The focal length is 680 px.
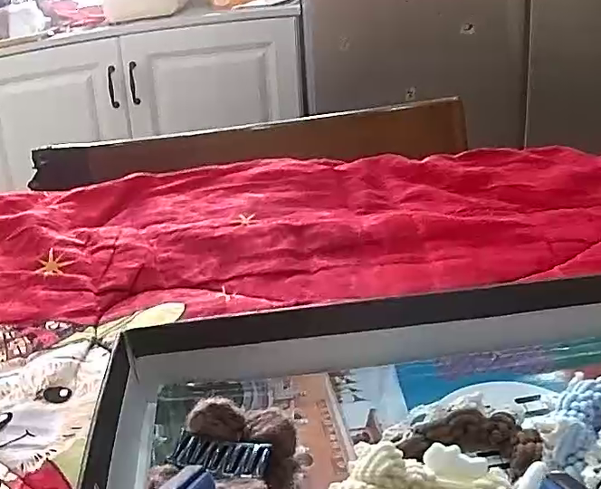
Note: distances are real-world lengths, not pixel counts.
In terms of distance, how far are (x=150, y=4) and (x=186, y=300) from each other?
1.523m

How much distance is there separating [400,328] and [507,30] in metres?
1.168

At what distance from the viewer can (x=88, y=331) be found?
14.06 inches

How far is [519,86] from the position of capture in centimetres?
133.7

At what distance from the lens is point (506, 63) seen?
131.8 cm

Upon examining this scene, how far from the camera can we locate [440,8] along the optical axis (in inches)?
50.27

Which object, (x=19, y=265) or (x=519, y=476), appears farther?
(x=19, y=265)

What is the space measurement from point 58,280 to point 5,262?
0.212 ft

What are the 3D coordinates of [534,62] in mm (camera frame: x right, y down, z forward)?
(477, -389, 1316)

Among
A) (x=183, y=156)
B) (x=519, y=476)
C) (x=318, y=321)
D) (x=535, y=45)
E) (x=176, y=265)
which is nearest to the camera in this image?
(x=519, y=476)

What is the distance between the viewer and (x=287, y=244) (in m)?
0.425

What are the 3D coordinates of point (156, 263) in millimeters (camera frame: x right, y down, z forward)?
(-92, 11, 421)

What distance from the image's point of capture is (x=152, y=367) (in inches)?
11.26

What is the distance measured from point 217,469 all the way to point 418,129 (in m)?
0.526

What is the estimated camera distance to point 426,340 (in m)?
0.294

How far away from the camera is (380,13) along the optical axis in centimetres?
128.2

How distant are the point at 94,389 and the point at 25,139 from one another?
1.592m

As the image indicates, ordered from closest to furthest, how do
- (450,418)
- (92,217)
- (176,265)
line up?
(450,418) < (176,265) < (92,217)

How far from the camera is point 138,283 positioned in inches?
15.86

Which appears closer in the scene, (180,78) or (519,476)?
(519,476)

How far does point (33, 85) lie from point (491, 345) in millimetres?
1651

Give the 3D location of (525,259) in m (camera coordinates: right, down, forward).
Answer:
(0.134, 0.008, 0.389)
